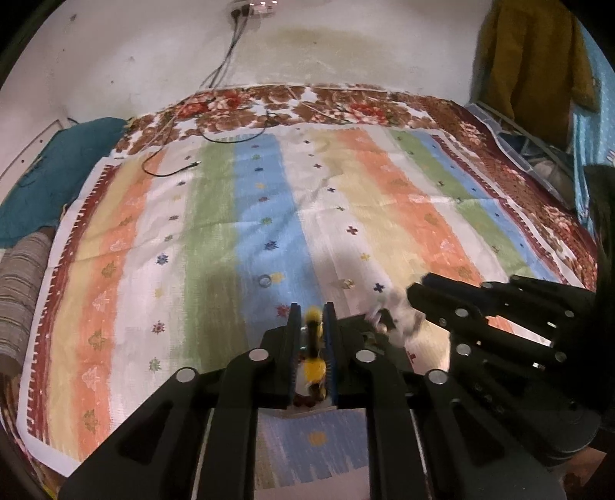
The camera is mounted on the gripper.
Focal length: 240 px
Distance to the spot at [427, 99] exceeds distance to the spot at [112, 197] by how much?
[a] 225 mm
[b] 799 mm
[c] 424 mm
[d] 1505 mm

c

What's the depth to the spot at [308, 145]?
[a] 129 mm
[b] 277 mm
[c] 591 mm

c

Estimate how far from the lens the spot at [226, 244] is.
[a] 49 mm
[b] 370 mm
[c] 96 mm
[d] 189 mm

b

The spot at [489, 297] to the spot at [335, 359], how far?
[a] 60 mm
[b] 103 mm
[c] 35 mm
[d] 178 mm

b

Please tell me the depth of the spot at [335, 359] as seen from the camera.
[a] 76 mm
[b] 41 mm

a

what depth is the spot at [374, 390] at
[a] 28 mm
[b] 14 mm
[c] 58 mm

c

